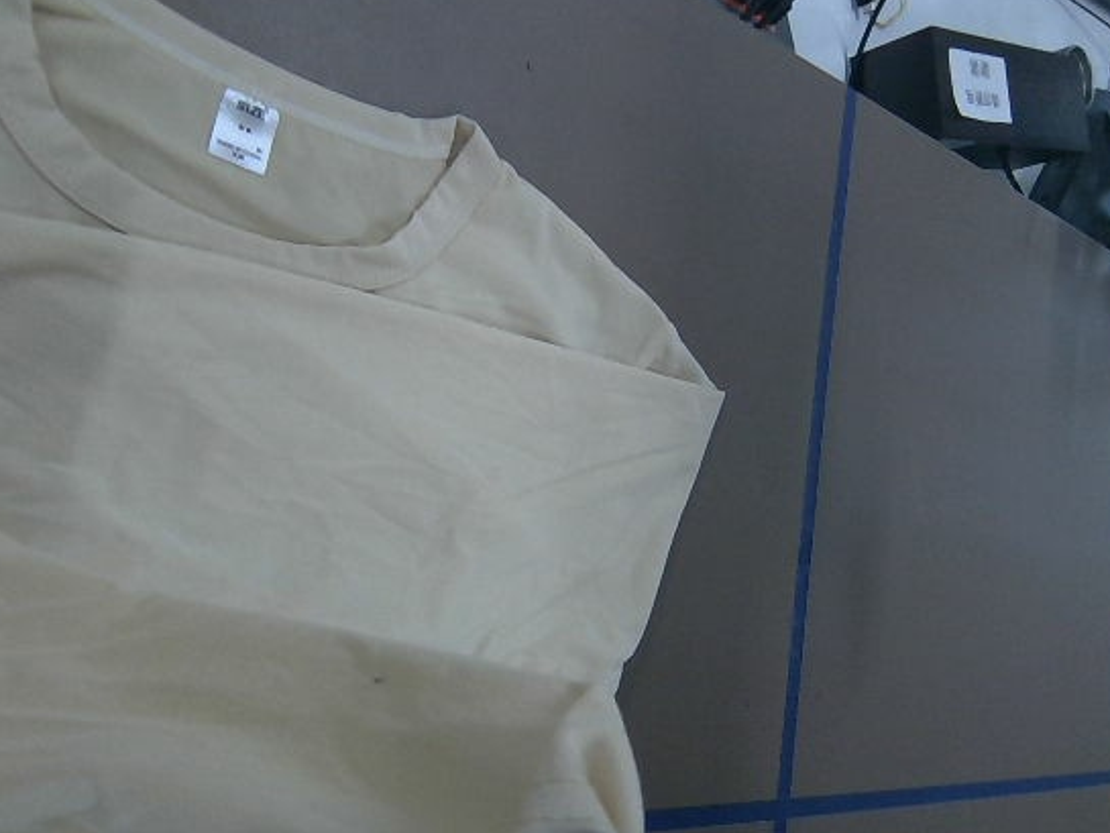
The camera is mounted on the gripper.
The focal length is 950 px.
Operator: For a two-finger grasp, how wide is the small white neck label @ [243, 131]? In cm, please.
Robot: 2.0 centimetres
